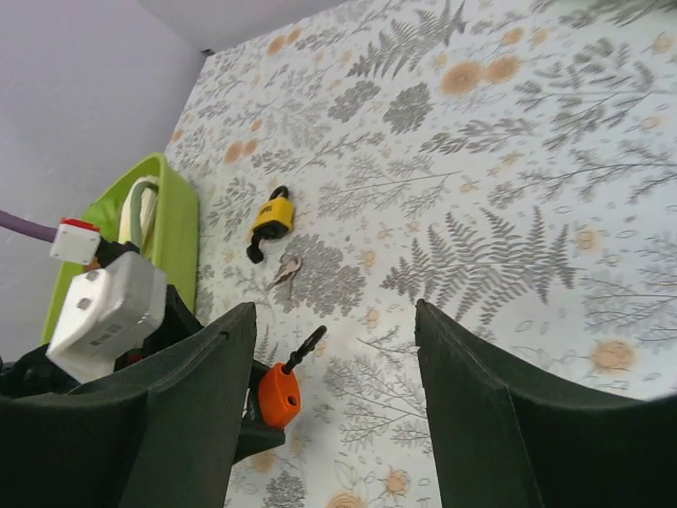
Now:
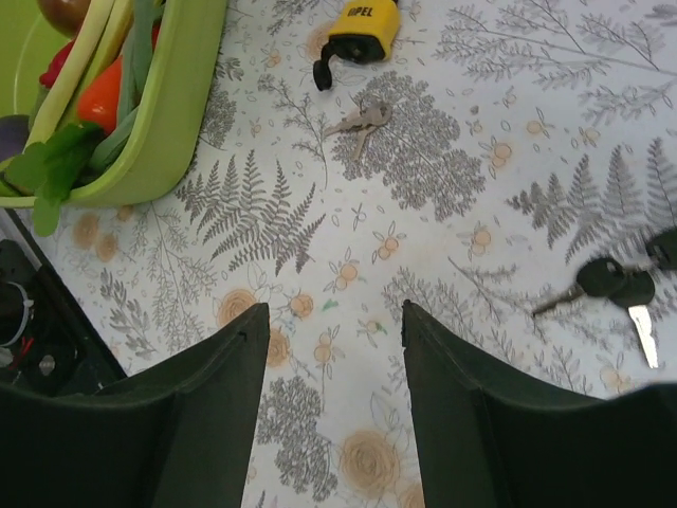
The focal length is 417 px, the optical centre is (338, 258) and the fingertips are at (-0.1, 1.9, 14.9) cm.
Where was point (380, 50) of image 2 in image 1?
[283, 226]
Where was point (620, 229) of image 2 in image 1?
[448, 274]
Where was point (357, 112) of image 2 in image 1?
[281, 268]
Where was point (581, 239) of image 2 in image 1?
[428, 290]
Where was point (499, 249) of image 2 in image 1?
[385, 318]
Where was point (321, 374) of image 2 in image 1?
[298, 462]
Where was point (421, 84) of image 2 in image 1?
[315, 236]
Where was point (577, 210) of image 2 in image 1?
[420, 273]
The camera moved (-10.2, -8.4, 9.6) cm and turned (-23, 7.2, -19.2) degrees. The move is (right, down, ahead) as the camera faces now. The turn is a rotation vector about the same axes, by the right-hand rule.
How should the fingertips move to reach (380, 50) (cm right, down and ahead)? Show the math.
In image 1: (283, 226)
Lens distortion: small
With the camera's turn undone = (283, 226) rotated by (23, -7.2, 19.2) degrees = (265, 12)
Parallax in x = 265 - 380 = -115 px
Pixels from centre = 265 - 338 = -73 px
Depth = (focal length · move right - pixels from centre · move ahead) / parallax = (417 · (-10.2) - (-73) · 9.6) / (-115) = (-4253.4 - (-700.8)) / (-115) = -3552.6 / (-115) = 30.9 cm
Right of the camera ≈ 3.1 cm
Down from the camera ≈ -15.6 cm
Offset = (right, down, depth) - fingertips = (3.1, -15.6, 30.9) - (-0.1, 1.9, 14.9) = (3.2, -17.5, 16.0) cm
Is that point where the fingertips would close? no
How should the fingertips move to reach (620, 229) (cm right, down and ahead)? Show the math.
In image 1: (448, 274)
Lens distortion: small
With the camera's turn undone = (448, 274) rotated by (23, -7.2, 19.2) degrees = (415, 133)
Parallax in x = 415 - 620 = -205 px
Pixels from centre = 415 - 338 = 77 px
Depth = (focal length · move right - pixels from centre · move ahead) / parallax = (417 · (-10.2) - 77 · 9.6) / (-205) = (-4253.4 - 739.2) / (-205) = -4992.6 / (-205) = 24.4 cm
Right of the camera ≈ 16.7 cm
Down from the camera ≈ -1.7 cm
Offset = (right, down, depth) - fingertips = (16.7, -1.7, 24.4) - (-0.1, 1.9, 14.9) = (16.8, -3.6, 9.5) cm
Is that point where the fingertips would close? no
